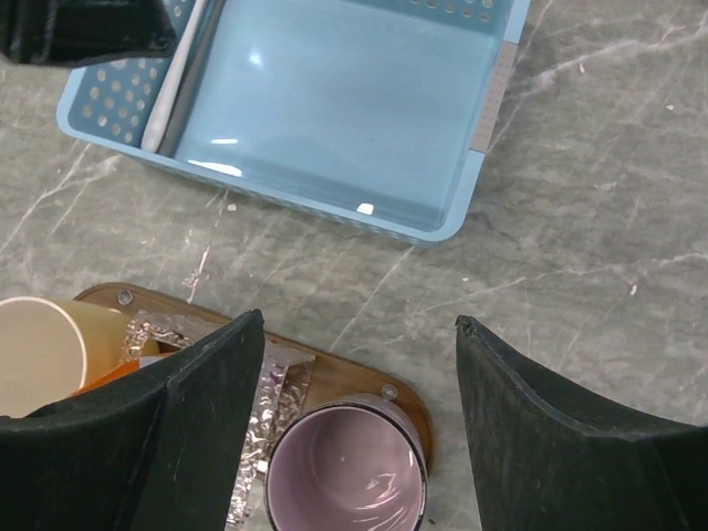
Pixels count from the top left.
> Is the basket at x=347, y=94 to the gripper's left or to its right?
left
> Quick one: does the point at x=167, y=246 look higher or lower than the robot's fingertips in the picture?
higher
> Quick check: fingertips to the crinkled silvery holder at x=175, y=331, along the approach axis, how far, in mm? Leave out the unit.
70
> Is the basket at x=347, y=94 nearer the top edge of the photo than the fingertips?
yes
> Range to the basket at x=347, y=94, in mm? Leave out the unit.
408
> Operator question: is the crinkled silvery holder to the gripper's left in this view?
yes
